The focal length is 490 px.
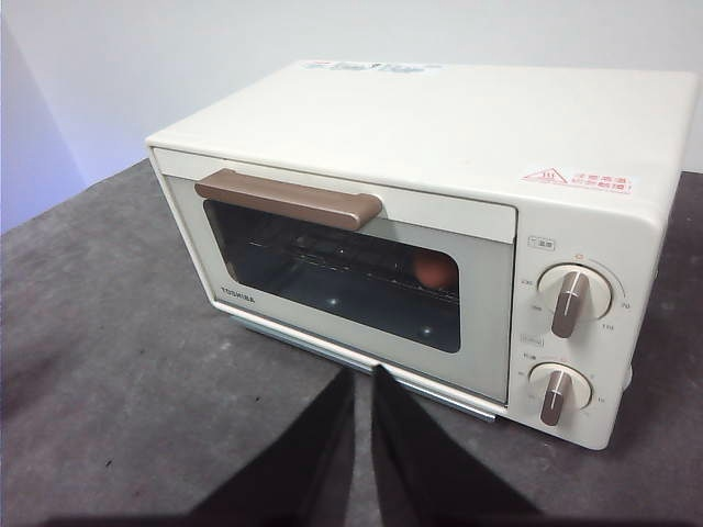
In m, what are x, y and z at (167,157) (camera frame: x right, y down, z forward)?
(-0.148, -0.080, 0.382)

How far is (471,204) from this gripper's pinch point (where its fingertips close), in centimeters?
16.4

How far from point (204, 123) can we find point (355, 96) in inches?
4.80

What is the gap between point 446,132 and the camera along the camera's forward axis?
0.323 meters

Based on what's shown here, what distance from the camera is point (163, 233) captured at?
26.54 inches

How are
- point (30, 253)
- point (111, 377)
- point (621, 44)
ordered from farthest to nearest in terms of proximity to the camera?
point (30, 253) > point (621, 44) > point (111, 377)

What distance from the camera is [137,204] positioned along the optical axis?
2.472 feet

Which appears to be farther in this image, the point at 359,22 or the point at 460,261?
the point at 359,22

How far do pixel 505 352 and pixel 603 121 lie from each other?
0.156 meters

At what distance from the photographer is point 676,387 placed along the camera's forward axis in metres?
0.384

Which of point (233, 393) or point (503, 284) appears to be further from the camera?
point (233, 393)

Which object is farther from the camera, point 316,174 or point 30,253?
point 30,253

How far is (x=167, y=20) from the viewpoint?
814 mm

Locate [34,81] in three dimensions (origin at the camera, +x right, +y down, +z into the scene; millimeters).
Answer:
(-630, -349, 959)

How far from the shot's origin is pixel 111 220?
2.370 feet

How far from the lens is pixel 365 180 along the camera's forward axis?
0.965 ft

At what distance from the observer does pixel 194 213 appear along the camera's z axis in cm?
41.3

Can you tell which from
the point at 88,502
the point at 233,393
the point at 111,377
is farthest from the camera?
the point at 111,377

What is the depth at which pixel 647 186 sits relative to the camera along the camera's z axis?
24.0cm

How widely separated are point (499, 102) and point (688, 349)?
0.854 feet

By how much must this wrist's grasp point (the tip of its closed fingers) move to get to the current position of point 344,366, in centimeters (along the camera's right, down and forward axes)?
(-1.5, 6.4, 31.8)

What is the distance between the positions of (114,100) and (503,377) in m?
0.917

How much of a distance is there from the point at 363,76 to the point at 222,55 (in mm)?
467

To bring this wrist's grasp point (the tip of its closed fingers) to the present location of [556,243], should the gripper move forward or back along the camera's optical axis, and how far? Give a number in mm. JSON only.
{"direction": "forward", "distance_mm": 127}

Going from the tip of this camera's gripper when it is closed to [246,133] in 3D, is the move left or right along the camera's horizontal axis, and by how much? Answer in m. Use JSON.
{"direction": "left", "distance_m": 0.085}

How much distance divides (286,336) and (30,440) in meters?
0.229

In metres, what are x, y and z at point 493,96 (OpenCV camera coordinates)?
(0.098, -0.122, 0.365)
